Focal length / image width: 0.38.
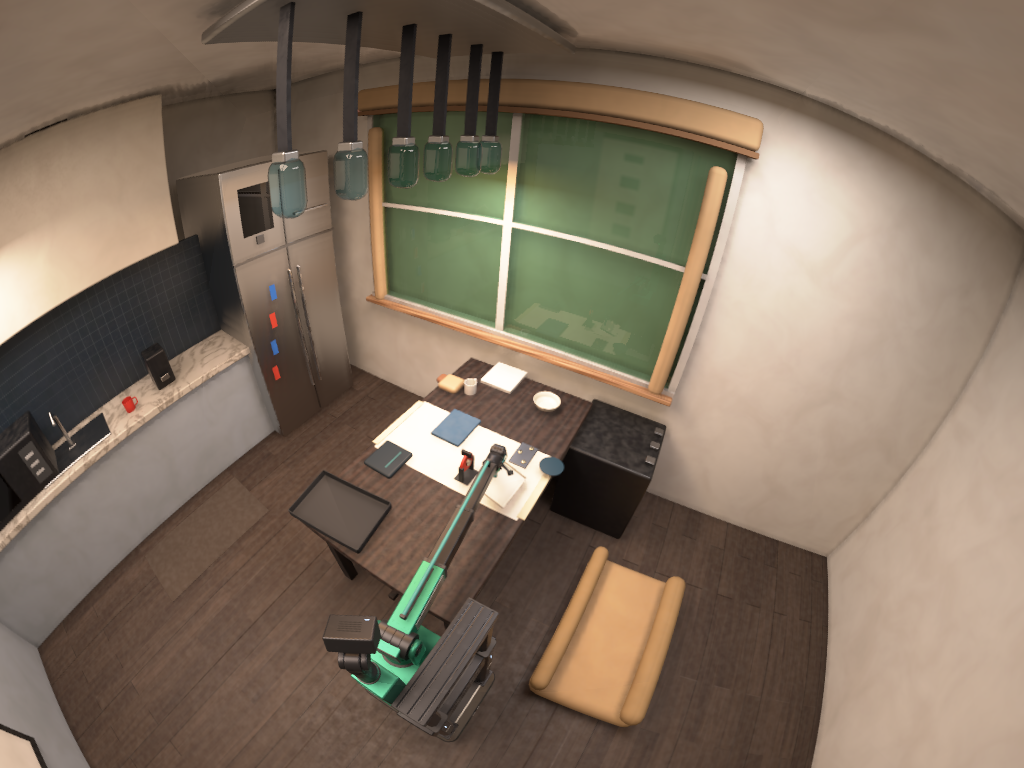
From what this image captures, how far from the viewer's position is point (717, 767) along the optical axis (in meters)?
1.269

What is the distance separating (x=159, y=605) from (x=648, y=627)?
3.332m

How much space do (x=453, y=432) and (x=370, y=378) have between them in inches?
79.01

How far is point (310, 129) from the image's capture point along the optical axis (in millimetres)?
2700

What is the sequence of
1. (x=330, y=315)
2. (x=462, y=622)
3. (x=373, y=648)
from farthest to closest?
1. (x=330, y=315)
2. (x=462, y=622)
3. (x=373, y=648)

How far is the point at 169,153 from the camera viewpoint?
2033 millimetres

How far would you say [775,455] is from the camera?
231.1cm

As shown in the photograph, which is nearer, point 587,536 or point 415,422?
point 415,422

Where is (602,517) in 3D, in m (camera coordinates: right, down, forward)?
(0.634, 0.935, 2.598)

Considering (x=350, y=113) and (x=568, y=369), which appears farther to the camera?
(x=568, y=369)

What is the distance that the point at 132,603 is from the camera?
5.122ft

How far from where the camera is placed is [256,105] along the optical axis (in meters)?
2.556

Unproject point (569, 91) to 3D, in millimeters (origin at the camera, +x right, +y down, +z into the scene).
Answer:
(302, -1538, 1655)

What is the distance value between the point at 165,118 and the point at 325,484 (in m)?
3.375

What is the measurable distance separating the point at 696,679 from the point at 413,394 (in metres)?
3.407

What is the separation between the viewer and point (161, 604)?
5.443ft

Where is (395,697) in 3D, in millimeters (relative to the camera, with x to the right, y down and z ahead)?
(-324, 873, 817)

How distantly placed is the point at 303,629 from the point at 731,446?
3.100m

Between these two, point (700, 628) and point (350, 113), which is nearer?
point (350, 113)

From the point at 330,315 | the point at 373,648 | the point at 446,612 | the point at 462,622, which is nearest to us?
the point at 373,648

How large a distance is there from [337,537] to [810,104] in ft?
10.571

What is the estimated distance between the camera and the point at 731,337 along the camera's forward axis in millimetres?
2108

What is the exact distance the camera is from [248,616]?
1.828m
